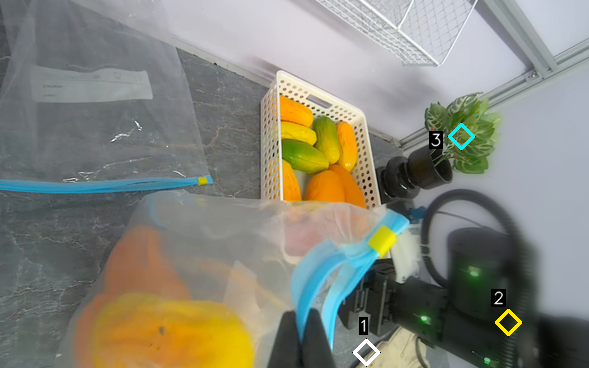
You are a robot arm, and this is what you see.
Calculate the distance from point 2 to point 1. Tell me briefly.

The real-world distance between point 2 and point 1 is approximately 37.5cm.

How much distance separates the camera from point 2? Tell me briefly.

Point 2 lies at roughly 22.1cm from the camera.

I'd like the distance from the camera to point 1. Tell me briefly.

Relative to the camera, point 1 sits at a depth of 53.6cm.

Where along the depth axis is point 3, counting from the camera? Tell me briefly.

The distance from the camera to point 3 is 48.9cm.

